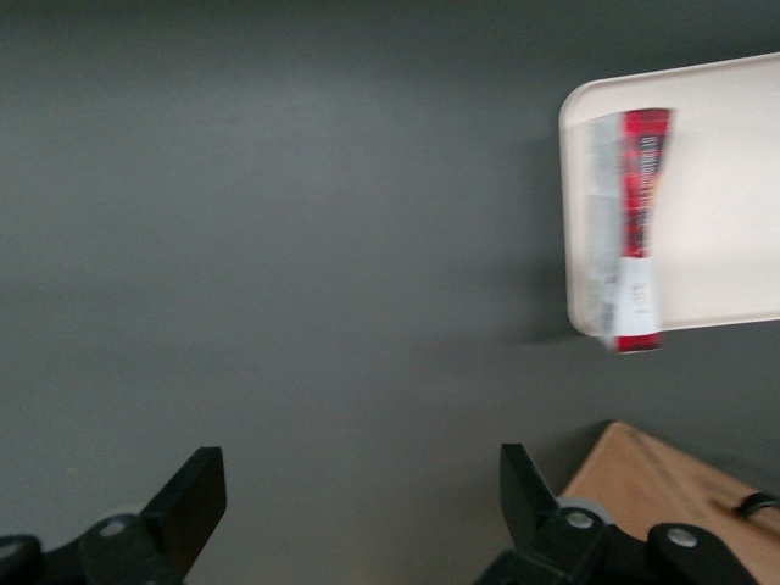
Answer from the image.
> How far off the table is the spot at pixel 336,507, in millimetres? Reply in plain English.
The spot at pixel 336,507 is 0 mm above the table.
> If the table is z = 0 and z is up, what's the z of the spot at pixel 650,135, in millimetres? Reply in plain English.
Measured up from the table, the spot at pixel 650,135 is at 110 mm.
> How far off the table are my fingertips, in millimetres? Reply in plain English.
To bring its tips level with the table, the hand must descend 377 mm.
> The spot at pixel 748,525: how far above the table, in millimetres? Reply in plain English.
The spot at pixel 748,525 is 135 mm above the table.
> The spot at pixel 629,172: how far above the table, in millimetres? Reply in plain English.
Relative to the table, the height of the spot at pixel 629,172 is 106 mm.
